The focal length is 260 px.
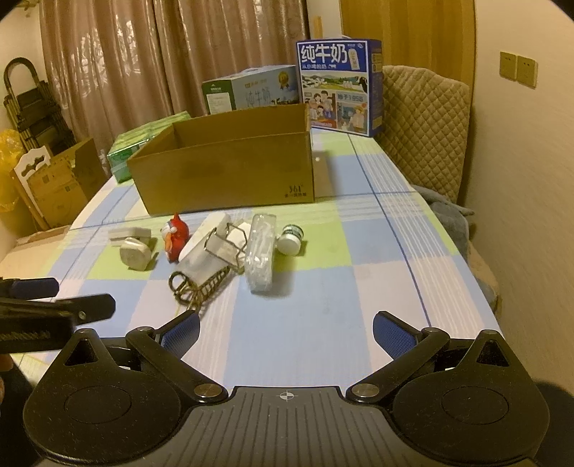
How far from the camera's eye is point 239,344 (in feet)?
0.887

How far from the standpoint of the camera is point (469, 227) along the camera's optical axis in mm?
886

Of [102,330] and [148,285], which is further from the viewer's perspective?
[148,285]

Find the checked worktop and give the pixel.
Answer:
[323,294]

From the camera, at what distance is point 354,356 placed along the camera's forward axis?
0.802 feet

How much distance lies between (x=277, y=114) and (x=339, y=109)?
0.230m

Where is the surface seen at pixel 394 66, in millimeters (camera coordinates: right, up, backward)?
(331, 556, -634)

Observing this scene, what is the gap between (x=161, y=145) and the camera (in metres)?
0.515

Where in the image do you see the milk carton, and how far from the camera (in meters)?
(337, 86), 0.621 meters

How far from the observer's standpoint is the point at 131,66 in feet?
3.900

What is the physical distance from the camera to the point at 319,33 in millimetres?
851

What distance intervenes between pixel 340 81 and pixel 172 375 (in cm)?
74.5

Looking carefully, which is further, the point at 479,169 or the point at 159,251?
the point at 479,169

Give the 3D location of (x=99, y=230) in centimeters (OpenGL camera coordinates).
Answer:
(-41.1, 3.9, -48.4)

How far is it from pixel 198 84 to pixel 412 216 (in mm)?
1502

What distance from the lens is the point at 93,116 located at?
4.457 ft

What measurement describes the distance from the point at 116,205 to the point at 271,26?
133.2 cm

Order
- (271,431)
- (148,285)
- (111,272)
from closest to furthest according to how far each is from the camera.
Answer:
(271,431) → (148,285) → (111,272)

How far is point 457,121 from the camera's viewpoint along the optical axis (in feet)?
2.275
